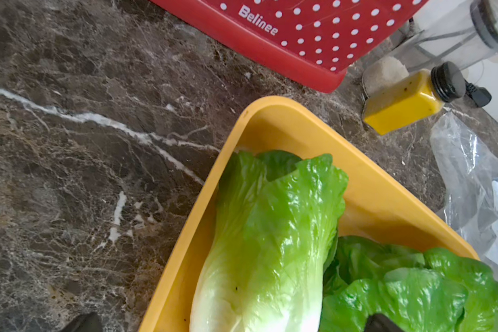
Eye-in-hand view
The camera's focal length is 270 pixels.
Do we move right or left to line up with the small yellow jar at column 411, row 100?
right
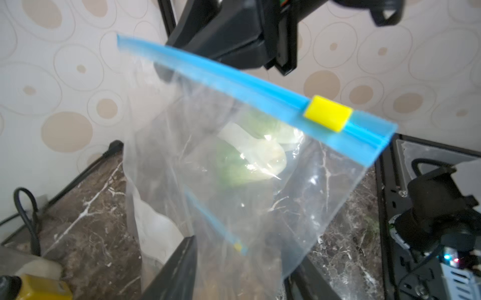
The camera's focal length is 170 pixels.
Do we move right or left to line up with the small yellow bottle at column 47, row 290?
left
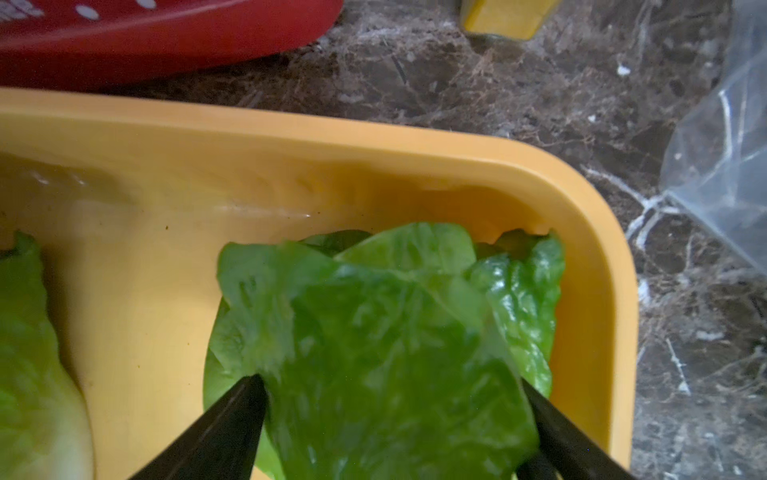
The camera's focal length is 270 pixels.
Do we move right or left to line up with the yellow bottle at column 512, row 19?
right
